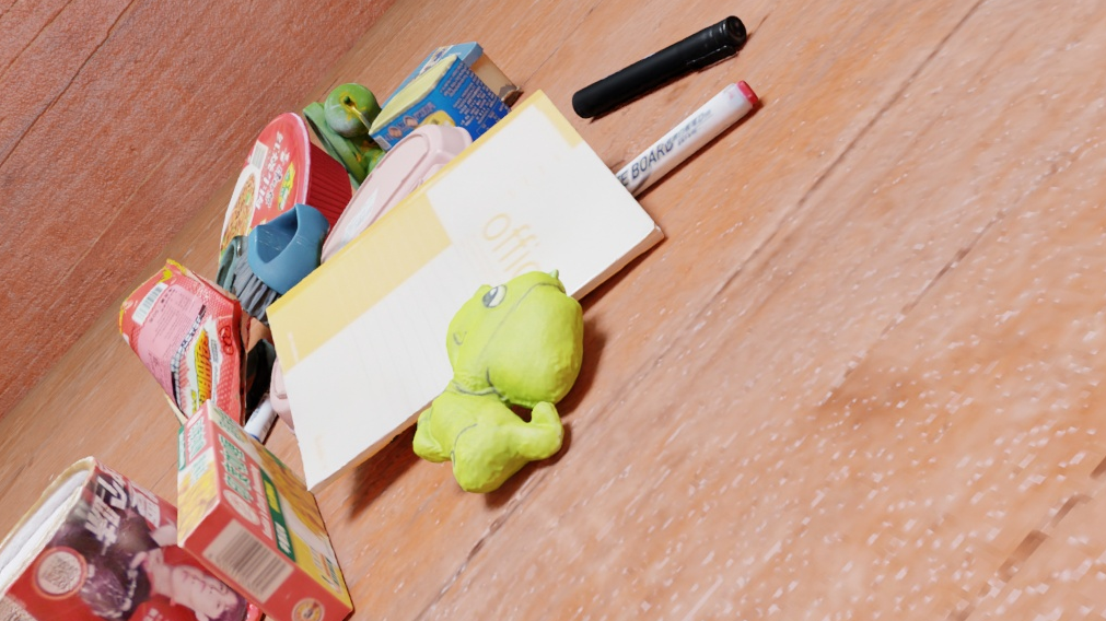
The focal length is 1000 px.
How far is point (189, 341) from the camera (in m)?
0.745
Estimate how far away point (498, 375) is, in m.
0.408
